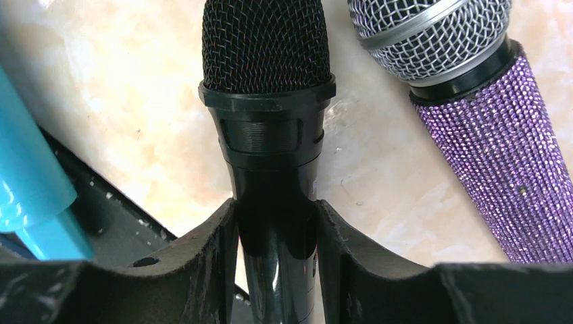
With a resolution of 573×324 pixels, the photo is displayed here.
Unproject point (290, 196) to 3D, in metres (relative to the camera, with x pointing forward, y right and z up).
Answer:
(0.121, 0.001, -0.013)

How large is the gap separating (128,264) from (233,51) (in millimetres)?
142

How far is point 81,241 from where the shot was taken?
5.56 inches

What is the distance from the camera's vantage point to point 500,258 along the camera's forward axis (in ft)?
0.63

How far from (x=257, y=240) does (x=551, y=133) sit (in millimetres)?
135

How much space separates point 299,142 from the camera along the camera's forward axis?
111mm

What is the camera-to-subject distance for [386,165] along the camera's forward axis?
157 mm

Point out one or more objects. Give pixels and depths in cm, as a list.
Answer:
- purple glitter microphone (490,135): 12.0 cm
- black microphone (267,101): 9.9 cm
- cyan microphone (27,195): 12.0 cm

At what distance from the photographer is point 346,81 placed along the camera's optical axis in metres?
0.14

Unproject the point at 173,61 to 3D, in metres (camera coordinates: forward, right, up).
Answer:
(0.129, -0.050, 0.046)

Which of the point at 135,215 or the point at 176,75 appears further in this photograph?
the point at 135,215

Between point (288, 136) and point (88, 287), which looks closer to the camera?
point (88, 287)

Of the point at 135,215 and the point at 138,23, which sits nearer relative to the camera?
the point at 138,23

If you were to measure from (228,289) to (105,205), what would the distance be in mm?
96

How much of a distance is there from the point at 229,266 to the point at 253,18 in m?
0.08

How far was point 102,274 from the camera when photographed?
37 millimetres

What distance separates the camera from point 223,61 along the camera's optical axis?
10.0 cm

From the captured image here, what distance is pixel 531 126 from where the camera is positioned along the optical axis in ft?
0.39
